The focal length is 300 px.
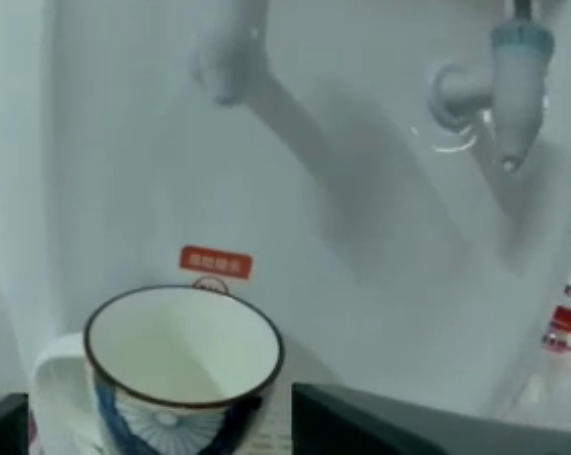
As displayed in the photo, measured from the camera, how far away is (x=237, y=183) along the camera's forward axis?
123mm

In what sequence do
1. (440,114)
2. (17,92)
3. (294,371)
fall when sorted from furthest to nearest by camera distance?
(294,371)
(440,114)
(17,92)

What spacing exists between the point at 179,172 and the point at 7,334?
14.32 inches

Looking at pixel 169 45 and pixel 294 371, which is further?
pixel 294 371

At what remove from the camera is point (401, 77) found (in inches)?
4.95

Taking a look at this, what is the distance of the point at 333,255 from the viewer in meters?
0.143

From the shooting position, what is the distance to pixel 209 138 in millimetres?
115

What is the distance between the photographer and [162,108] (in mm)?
105

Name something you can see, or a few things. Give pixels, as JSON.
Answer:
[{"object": "red tap", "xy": [227, 5]}, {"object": "cup", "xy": [181, 383]}, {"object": "blue tap", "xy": [513, 87]}]

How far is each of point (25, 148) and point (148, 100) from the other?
53 mm

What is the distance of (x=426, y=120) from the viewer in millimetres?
134

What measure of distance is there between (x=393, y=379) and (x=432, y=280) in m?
0.062

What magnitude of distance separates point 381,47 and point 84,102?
119mm

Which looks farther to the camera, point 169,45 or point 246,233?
point 246,233

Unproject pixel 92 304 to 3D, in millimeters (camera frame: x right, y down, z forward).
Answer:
(-84, 35, 114)

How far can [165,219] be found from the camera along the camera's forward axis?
0.118 m

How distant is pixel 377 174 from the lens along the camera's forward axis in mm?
137

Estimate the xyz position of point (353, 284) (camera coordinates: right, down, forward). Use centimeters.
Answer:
(3.3, 2.6, 15.0)
